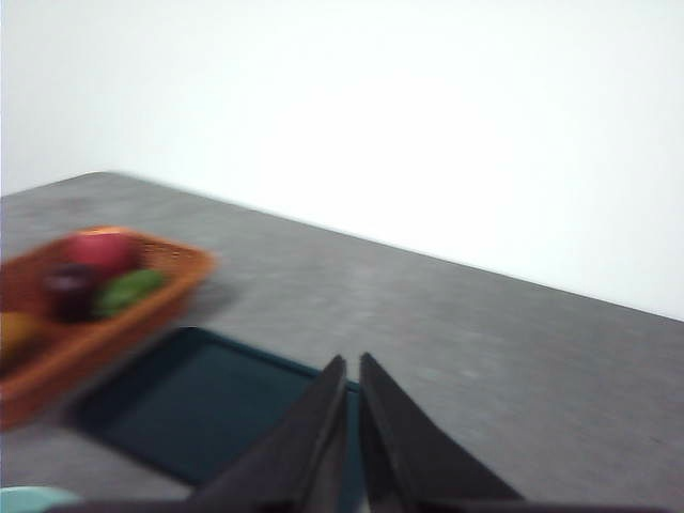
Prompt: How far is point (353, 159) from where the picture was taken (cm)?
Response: 79.2

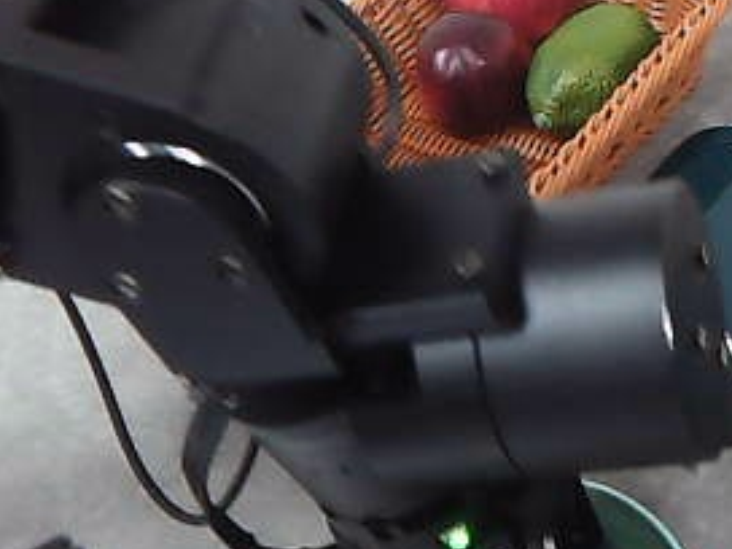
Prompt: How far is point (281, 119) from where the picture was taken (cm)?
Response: 22.7

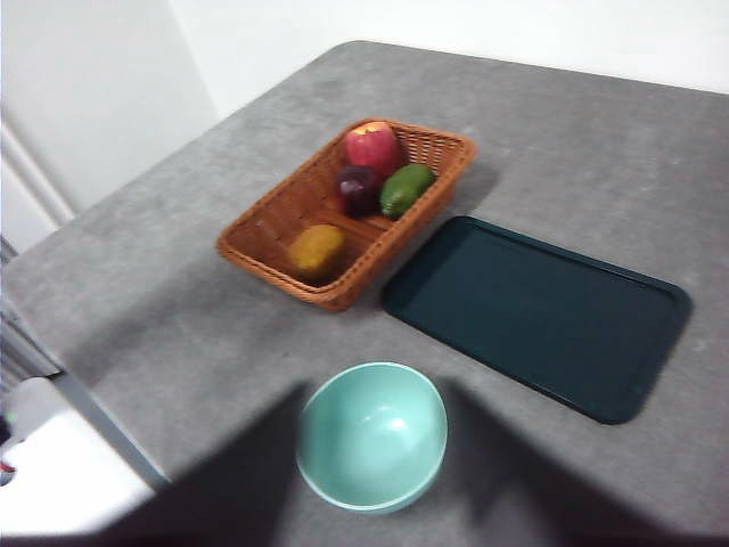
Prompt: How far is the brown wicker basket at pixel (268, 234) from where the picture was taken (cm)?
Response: 62.2

